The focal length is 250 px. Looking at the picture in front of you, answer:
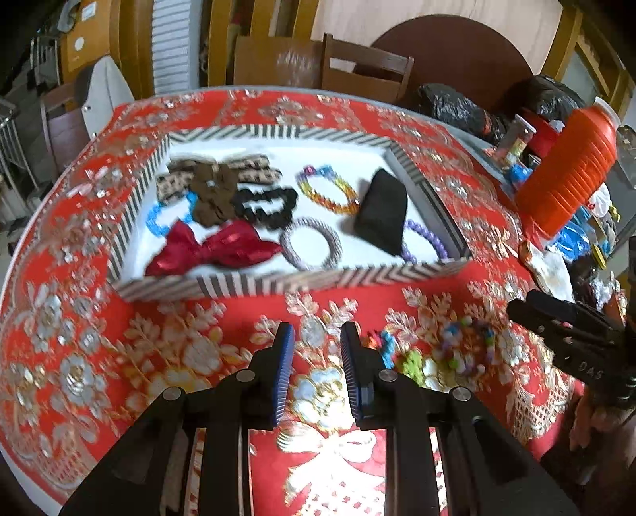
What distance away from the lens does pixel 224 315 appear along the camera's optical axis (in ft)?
0.576

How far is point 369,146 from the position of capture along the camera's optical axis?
1.084 ft

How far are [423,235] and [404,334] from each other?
0.408ft

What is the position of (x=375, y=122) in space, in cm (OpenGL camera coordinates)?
(12.1, 30.7, -44.6)

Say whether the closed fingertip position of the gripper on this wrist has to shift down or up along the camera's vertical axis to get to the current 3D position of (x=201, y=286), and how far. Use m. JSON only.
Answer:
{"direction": "up", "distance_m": 0.021}

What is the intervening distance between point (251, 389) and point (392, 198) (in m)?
0.227

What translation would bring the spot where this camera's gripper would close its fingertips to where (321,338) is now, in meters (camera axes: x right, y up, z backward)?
(0.003, -0.020, -0.050)

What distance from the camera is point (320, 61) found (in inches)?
27.95

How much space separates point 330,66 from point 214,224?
0.907 m

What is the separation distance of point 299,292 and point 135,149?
357mm

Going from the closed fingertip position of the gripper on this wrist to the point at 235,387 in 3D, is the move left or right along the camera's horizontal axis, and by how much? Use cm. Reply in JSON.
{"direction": "left", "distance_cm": 2.8}

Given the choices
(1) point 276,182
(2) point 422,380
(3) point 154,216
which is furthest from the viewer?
(1) point 276,182

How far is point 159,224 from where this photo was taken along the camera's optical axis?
0.204 meters

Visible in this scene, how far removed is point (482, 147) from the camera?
60.0 centimetres

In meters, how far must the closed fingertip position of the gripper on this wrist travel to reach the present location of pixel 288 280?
0.054

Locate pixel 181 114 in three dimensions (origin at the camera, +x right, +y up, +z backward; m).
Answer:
(-0.270, 0.301, -0.355)

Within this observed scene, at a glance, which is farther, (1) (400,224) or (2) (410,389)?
(1) (400,224)

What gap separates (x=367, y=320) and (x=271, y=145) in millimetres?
257

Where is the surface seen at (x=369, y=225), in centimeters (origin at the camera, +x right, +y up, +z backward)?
(4.7, 3.8, -22.1)

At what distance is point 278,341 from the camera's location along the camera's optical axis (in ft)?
0.345

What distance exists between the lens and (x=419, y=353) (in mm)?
185

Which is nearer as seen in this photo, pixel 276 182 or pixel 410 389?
pixel 410 389

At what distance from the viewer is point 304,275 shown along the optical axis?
0.560 feet

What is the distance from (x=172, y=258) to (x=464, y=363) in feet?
0.867

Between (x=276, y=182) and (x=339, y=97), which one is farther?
(x=339, y=97)

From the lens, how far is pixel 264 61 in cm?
70.2

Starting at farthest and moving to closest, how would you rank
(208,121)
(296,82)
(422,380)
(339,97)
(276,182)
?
(296,82) → (339,97) → (208,121) → (276,182) → (422,380)
